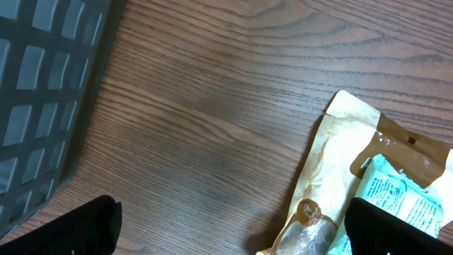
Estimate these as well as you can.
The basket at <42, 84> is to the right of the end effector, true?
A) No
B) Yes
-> A
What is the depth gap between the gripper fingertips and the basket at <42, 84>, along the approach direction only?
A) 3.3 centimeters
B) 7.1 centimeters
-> B
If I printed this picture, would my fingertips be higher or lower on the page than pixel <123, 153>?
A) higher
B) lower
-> B
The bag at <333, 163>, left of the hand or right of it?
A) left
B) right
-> B
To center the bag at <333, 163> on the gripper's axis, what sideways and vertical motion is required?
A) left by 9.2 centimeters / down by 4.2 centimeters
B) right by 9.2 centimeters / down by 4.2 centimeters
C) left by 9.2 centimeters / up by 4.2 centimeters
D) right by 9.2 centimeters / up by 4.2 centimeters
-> B
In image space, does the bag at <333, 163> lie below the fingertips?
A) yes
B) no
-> B
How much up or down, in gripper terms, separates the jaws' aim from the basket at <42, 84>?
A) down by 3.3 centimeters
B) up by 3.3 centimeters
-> B
